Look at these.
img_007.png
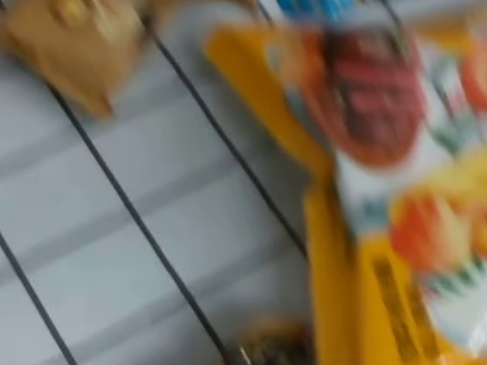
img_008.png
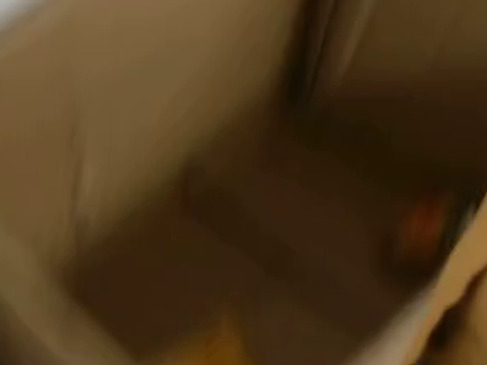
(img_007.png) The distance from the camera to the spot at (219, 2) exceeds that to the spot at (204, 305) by 6 centimeters.
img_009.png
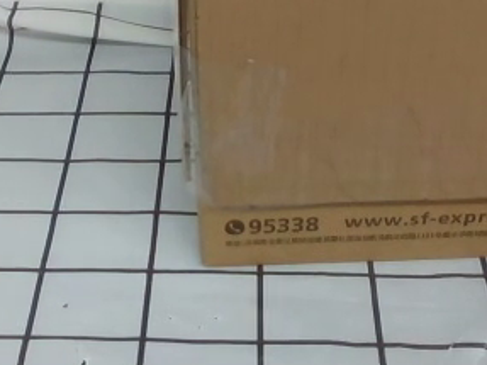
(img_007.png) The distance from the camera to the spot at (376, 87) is 36 centimeters.
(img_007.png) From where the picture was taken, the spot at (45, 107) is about 40 centimeters away.
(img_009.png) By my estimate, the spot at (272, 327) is 44 centimeters from the camera.
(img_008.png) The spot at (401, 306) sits 54 centimeters from the camera.
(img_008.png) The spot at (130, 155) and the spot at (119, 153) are 1 centimeter apart.
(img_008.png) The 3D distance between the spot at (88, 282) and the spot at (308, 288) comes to 11 centimeters.
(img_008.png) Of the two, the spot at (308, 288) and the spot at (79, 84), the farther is the spot at (308, 288).
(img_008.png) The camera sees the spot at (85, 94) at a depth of 45 centimeters.
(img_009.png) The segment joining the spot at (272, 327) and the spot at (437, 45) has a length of 14 centimeters.
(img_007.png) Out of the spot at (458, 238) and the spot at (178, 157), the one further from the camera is the spot at (178, 157).
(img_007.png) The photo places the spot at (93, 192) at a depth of 39 centimeters.
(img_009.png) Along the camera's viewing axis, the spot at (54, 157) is 54 centimeters out.
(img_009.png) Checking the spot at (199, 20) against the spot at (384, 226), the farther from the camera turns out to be the spot at (384, 226).
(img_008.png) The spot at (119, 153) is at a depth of 51 centimeters.
